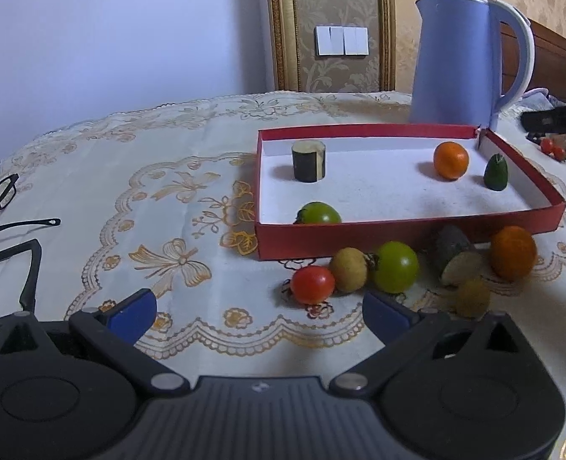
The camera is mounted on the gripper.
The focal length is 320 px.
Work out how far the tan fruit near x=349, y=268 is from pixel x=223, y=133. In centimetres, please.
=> 32.9 cm
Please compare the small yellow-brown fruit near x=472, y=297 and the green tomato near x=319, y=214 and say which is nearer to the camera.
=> The small yellow-brown fruit.
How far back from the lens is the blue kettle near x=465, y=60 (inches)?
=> 13.5 in.
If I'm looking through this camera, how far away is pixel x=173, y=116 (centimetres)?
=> 54.8 cm or so.
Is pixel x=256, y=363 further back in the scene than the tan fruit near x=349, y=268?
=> No
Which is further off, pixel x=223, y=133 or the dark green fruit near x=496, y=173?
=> It would be pixel x=223, y=133.
